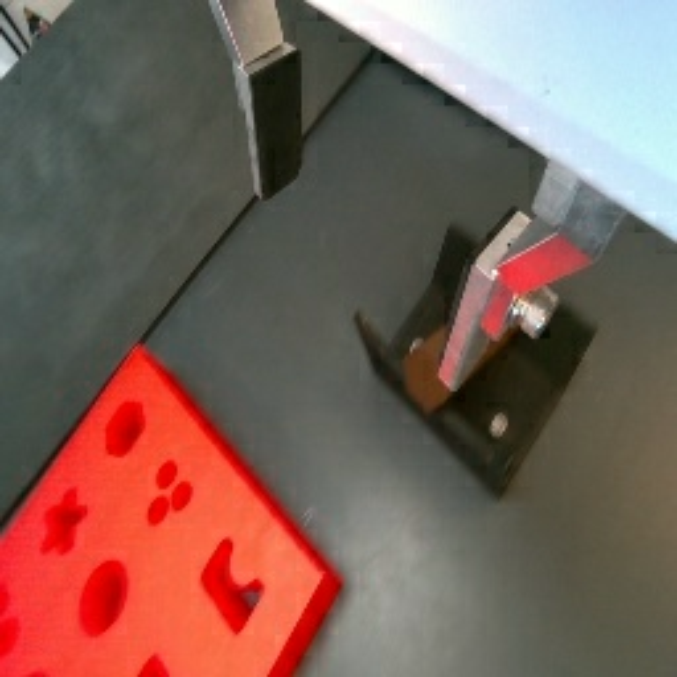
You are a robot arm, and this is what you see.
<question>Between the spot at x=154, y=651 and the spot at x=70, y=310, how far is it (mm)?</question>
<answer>262mm</answer>
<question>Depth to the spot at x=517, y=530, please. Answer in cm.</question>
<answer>27.9cm</answer>
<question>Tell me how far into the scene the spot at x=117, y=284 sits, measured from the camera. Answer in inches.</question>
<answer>16.4in</answer>
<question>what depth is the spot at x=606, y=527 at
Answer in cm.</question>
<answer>26.5cm</answer>
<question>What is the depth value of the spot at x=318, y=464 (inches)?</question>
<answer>13.2in</answer>
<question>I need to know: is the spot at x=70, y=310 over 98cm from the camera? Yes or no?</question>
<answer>No</answer>
